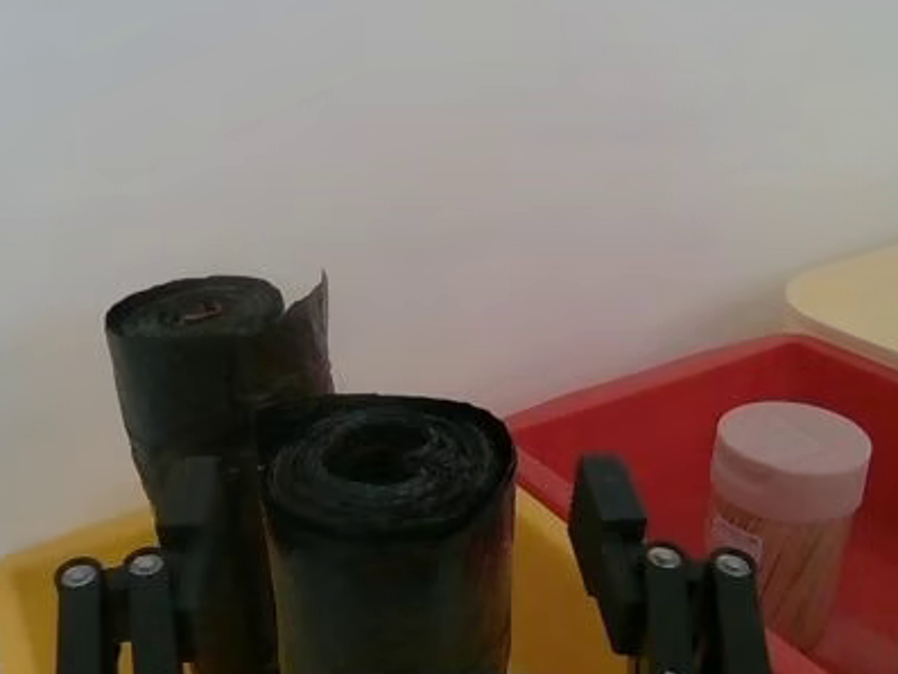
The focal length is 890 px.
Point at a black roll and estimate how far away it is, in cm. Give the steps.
Position in the image: (383, 489)
Endpoints: (270, 545), (512, 527)
Apparent span = √((512 - 270)² + (545 - 527)²) = 243 px
Physical span ≈ 4.3 cm
Depth = focal length · physical span / apparent span = 890 · 4.3 / 243 = 15.7 cm
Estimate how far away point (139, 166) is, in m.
0.300
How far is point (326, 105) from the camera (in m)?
0.325
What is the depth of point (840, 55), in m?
0.445
